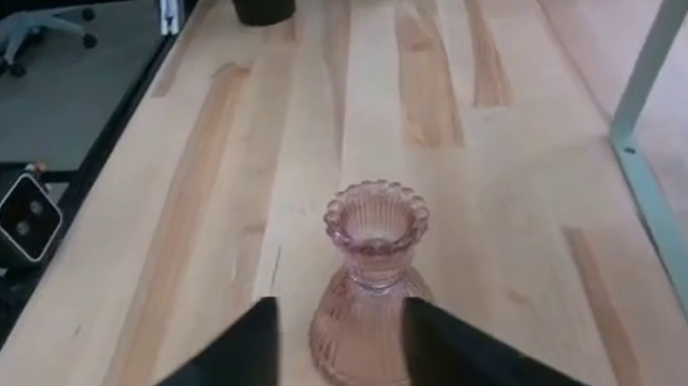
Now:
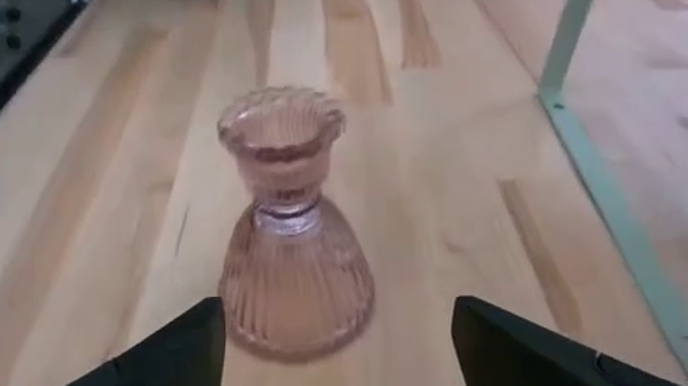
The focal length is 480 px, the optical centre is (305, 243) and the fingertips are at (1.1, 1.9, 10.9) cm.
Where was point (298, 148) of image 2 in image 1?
[393, 247]
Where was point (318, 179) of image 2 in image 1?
[405, 262]
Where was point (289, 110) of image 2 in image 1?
[382, 204]
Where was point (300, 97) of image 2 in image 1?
[392, 192]
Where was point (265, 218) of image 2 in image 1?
[358, 283]
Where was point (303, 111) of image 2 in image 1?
[395, 206]
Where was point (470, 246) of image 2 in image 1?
[534, 296]
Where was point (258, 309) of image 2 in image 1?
[346, 351]
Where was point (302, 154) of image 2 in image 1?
[396, 250]
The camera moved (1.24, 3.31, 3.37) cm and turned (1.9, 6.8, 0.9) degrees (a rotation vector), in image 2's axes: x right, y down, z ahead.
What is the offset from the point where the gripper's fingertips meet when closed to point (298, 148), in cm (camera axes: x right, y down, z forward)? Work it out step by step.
Same point in image 1: (393, 247)
Lens distortion: small
With the camera's turn undone = (393, 247) rotated by (-1.9, -6.8, -0.9) degrees = (335, 262)
Parallax in y = 262 - 148 = 114 px
Pixels from centre = 262 - 243 = 19 px
Depth = (focal length * move down - pixels from centre * move ahead) / parallax = (480 * 3.31 - 19 * 3.37) / 114 = (1588.8 - 64.03) / 114 = 1524.77 / 114 = 13.4 cm
Right of the camera = (x - centre x) * depth / focal length = (298 - 305) * 13.4 / 480 = -0.2 cm
Down from the camera = (y - centre y) * depth / focal length = (148 - 243) * 13.4 / 480 = -2.7 cm
From the fingertips = (right, down, depth) - fingertips = (-0.2, -2.7, 13.4) - (1.1, 1.9, 10.9) = (-1.3, -4.6, 2.5) cm
Between the fingers? no
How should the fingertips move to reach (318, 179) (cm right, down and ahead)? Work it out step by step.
Same point in image 1: (405, 262)
Lens distortion: small
With the camera's turn undone = (405, 262) rotated by (-1.9, -6.8, -0.9) degrees = (347, 276)
Parallax in y = 276 - 179 = 97 px
Pixels from centre = 276 - 243 = 33 px
Depth = (focal length * move down - pixels from centre * move ahead) / parallax = (480 * 3.31 - 33 * 3.37) / 97 = (1588.8 - 111.21) / 97 = 1477.59 / 97 = 15.2 cm
Right of the camera = (x - centre x) * depth / focal length = (318 - 305) * 15.2 / 480 = 0.4 cm
Down from the camera = (y - centre y) * depth / focal length = (179 - 243) * 15.2 / 480 = -2.0 cm
From the fingertips = (right, down, depth) - fingertips = (0.4, -2.0, 15.2) - (1.1, 1.9, 10.9) = (-0.7, -3.9, 4.3) cm
Between the fingers? no
